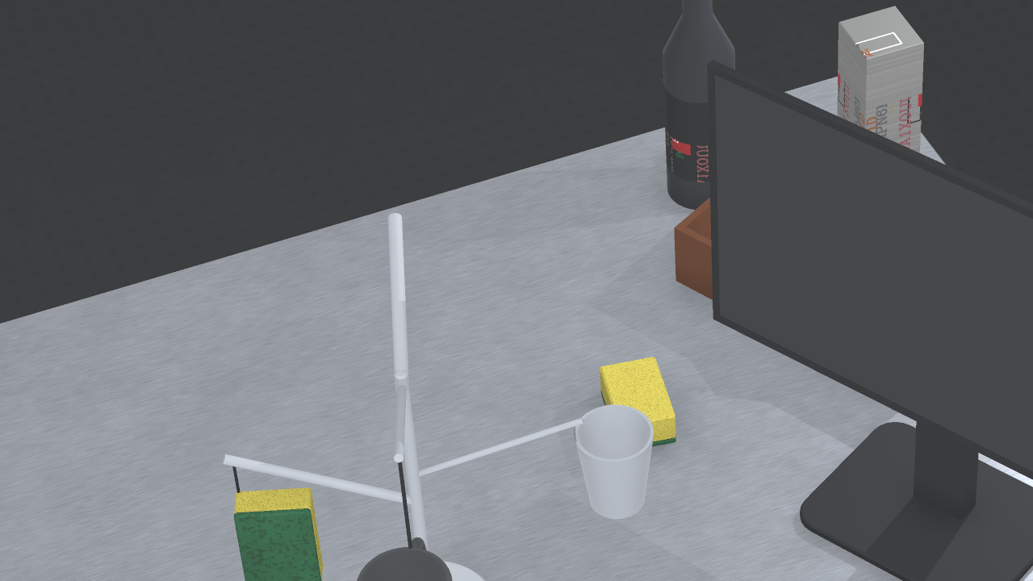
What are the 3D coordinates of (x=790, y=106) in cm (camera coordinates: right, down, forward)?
(24.5, -16.5, 275.4)

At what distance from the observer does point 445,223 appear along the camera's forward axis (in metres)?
3.329

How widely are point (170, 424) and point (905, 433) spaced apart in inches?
29.21

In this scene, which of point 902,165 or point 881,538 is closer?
point 902,165

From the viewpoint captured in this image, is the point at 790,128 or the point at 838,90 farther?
the point at 838,90

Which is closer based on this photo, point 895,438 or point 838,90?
point 895,438

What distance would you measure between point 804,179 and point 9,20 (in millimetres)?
2447

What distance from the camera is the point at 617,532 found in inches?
117.47

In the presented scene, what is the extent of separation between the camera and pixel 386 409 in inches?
123.11

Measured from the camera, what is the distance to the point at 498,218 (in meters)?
3.331

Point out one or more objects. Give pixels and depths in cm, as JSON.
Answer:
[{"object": "sponge", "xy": [641, 394], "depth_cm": 306.6}, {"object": "cup", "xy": [615, 458], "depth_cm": 282.6}]

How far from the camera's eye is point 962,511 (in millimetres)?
2947

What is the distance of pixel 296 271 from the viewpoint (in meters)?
3.288

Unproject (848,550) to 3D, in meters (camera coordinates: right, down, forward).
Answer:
(0.318, 0.249, 2.944)

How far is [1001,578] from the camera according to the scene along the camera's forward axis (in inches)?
114.09

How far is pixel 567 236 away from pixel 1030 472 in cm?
67.1

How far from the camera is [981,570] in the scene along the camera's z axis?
2.907m

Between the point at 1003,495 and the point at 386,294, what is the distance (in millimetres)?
697
